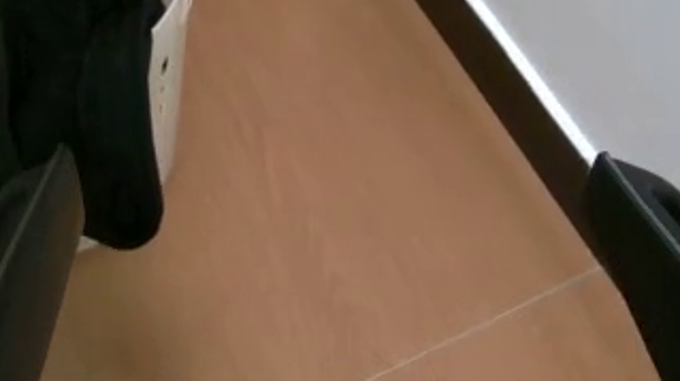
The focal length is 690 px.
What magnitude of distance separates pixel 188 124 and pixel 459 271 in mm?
365

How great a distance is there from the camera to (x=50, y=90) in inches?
17.70

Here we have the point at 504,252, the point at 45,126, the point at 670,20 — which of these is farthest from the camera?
the point at 504,252

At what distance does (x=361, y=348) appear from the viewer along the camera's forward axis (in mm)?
732

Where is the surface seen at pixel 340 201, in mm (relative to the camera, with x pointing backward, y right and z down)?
(-813, -1, 12)

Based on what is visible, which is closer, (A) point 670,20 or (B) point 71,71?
(B) point 71,71

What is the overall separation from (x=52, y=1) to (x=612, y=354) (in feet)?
2.124

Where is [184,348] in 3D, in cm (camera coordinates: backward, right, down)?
(-71.0, -16.3, 16.5)

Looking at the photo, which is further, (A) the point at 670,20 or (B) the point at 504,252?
(B) the point at 504,252

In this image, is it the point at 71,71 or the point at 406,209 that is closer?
the point at 71,71

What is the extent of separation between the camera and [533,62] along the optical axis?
804mm

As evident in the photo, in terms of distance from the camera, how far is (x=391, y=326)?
0.748 metres

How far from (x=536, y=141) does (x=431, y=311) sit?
0.241 metres

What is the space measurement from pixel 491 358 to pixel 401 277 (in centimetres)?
12.7

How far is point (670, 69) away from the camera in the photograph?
64.3 cm

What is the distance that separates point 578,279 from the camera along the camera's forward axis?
2.616ft

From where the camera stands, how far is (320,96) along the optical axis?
34.66 inches

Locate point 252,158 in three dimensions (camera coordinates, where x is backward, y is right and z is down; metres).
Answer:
(-0.827, -0.105, -0.038)

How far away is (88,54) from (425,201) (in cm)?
46.9

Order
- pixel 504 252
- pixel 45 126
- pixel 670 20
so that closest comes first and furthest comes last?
pixel 45 126 → pixel 670 20 → pixel 504 252

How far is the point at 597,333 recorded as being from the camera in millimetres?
769

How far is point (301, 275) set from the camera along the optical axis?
764mm

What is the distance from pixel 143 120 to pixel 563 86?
1.623ft
